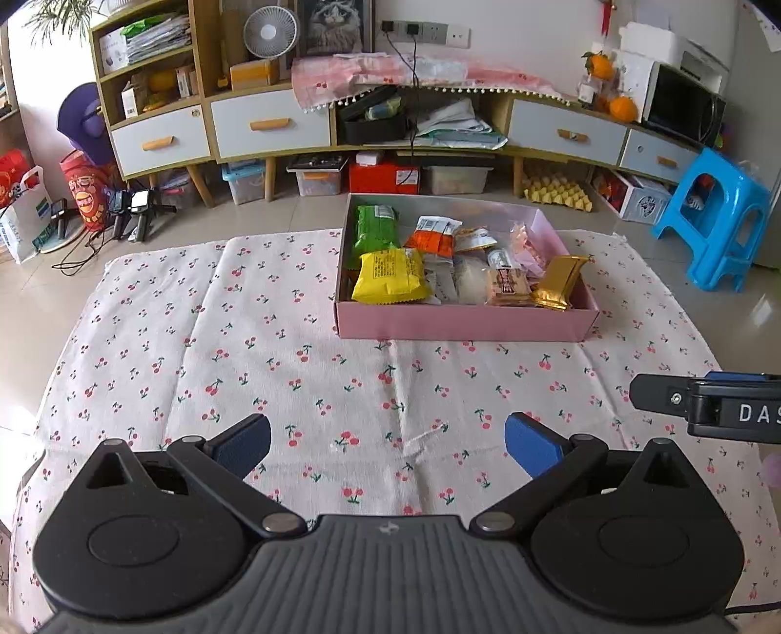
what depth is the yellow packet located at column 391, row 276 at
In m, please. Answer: 0.288 meters
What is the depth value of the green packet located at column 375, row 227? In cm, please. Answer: 36.5 centimeters
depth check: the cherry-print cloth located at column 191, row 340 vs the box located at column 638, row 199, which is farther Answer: The box
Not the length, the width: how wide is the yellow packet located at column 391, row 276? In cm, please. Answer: 5.4 centimeters
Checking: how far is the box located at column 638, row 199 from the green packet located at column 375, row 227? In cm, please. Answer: 130.0 centimeters
